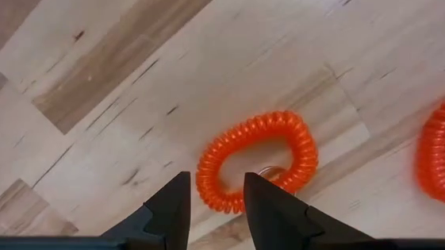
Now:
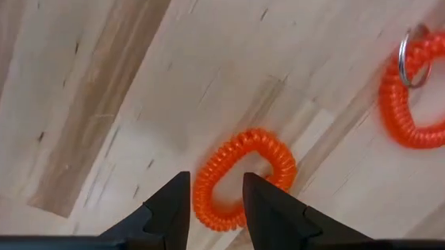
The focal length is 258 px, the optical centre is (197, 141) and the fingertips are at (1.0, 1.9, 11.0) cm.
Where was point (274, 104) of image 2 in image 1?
[320, 97]
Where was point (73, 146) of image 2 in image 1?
[107, 58]
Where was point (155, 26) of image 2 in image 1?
out of view
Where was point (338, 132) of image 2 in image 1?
[369, 152]
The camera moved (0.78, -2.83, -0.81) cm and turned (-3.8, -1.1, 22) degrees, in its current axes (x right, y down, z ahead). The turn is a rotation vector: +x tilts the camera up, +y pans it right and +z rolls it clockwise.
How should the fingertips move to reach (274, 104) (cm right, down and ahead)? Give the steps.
Match in image 1: (320, 97)
Lens distortion: small
Without the rotation = (320, 97) rotated by (3.8, 1.1, -22) degrees = (299, 34)
Parallax in y = 34 - 104 = -70 px
Pixels from centre = 34 - 141 = -107 px
Depth = (focal length × move down - pixels from centre × move ahead) / parallax = (258 × (-2.83) - (-107) × (-0.81)) / (-70) = (-730.14 - 86.67) / (-70) = -816.81 / (-70) = 11.7 cm
Right of the camera = (x - centre x) × depth / focal length = (274 - 197) × 11.7 / 258 = 3.5 cm
Down from the camera = (y - centre y) × depth / focal length = (104 - 141) × 11.7 / 258 = -1.7 cm
From the fingertips = (right, down, depth) - fingertips = (3.5, -1.7, 11.7) - (1.0, 1.9, 11.0) = (2.5, -3.6, 0.7) cm
If I closed now, would that point be between the fingertips? no
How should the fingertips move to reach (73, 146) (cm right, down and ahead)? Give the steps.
Match in image 1: (107, 58)
Lens distortion: small
Without the rotation = (107, 58) rotated by (3.8, 1.1, -22) degrees = (83, 80)
Parallax in y = 80 - 146 = -66 px
Pixels from centre = 80 - 141 = -61 px
Depth = (focal length × move down - pixels from centre × move ahead) / parallax = (258 × (-2.83) - (-61) × (-0.81)) / (-66) = (-730.14 - 49.41) / (-66) = -779.55 / (-66) = 11.8 cm
Right of the camera = (x - centre x) × depth / focal length = (73 - 197) × 11.8 / 258 = -5.7 cm
Down from the camera = (y - centre y) × depth / focal length = (146 - 141) × 11.8 / 258 = 0.2 cm
From the fingertips = (right, down, depth) - fingertips = (-5.7, 0.2, 11.8) - (1.0, 1.9, 11.0) = (-6.7, -1.7, 0.8) cm
If I closed now, would that point be between the fingertips? no
